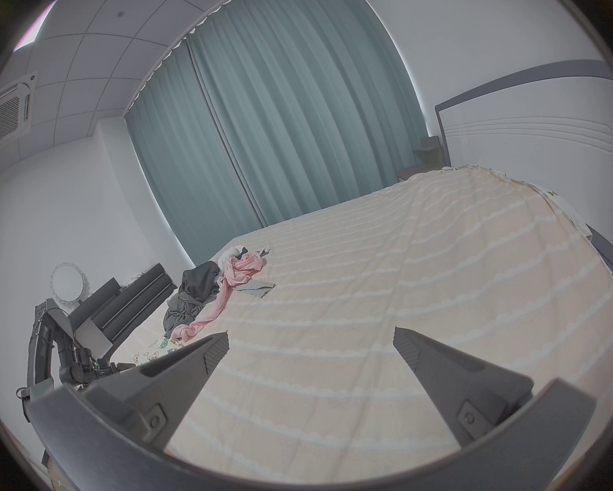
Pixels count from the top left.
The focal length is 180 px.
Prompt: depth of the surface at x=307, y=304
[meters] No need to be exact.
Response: 0.47

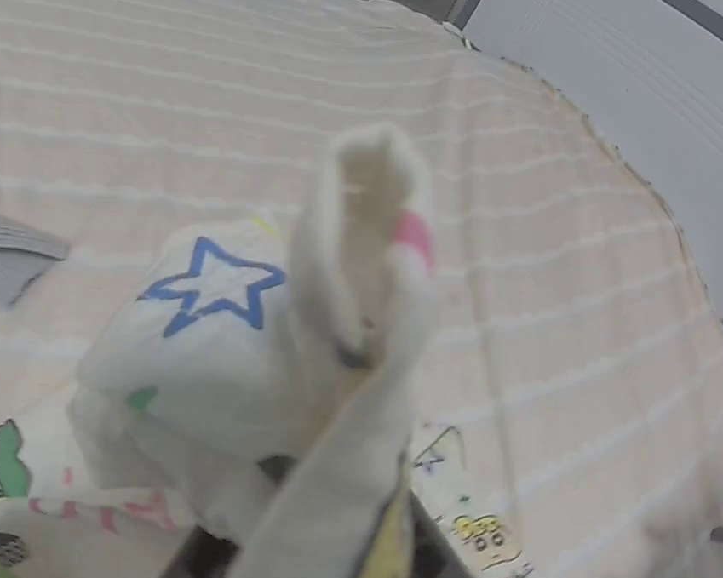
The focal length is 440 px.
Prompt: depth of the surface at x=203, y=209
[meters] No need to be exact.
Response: 0.39

